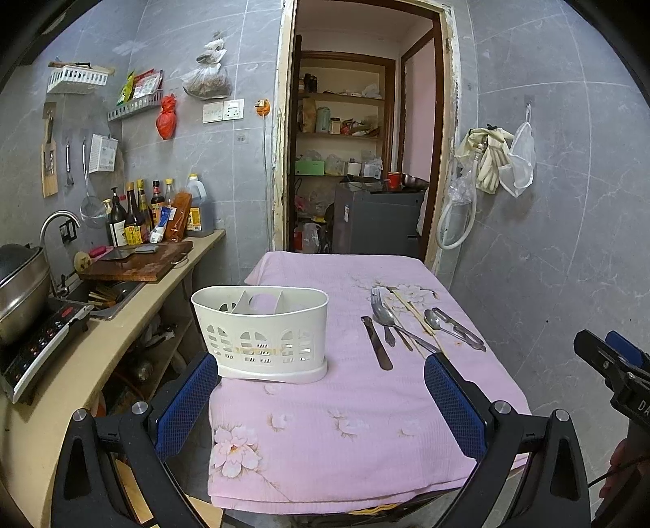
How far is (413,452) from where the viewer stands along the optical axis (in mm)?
223

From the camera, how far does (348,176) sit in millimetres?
2009

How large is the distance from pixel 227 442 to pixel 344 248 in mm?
1416

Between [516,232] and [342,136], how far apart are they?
176.1 centimetres

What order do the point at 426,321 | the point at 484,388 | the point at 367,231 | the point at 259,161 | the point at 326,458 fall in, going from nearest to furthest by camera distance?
the point at 326,458
the point at 484,388
the point at 426,321
the point at 259,161
the point at 367,231

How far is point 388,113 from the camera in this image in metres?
1.74

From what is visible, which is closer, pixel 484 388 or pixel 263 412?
pixel 263 412

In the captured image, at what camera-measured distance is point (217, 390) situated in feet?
1.05

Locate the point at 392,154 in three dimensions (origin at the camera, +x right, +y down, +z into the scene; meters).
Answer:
(0.614, -1.116, 1.901)

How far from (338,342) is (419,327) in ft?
0.57

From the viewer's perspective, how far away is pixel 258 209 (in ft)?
3.15

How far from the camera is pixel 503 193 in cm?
70.5

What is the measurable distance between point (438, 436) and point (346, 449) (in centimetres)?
11.9

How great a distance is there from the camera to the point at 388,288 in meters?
0.62

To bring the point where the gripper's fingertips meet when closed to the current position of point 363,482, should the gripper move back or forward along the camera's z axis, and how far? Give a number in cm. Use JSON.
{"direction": "forward", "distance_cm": 6.4}

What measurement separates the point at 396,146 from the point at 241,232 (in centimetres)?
160.7

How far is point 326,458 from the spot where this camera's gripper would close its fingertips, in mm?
179

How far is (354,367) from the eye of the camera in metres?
0.38

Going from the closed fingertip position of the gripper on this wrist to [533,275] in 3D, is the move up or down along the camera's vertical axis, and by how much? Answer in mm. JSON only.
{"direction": "up", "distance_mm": 61}

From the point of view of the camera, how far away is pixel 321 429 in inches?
9.99

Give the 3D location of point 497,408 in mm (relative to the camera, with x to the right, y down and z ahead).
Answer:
(58, 41, 59)

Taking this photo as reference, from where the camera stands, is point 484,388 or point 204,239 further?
point 204,239

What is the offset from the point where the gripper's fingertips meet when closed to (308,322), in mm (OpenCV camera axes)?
(-16, 14, 175)

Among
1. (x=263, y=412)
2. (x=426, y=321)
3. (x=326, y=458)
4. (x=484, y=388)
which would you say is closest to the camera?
(x=326, y=458)

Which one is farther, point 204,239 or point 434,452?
point 204,239

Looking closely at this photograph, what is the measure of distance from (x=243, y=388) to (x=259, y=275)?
40.3 centimetres

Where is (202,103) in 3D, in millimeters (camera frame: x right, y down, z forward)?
(-473, -717, 722)
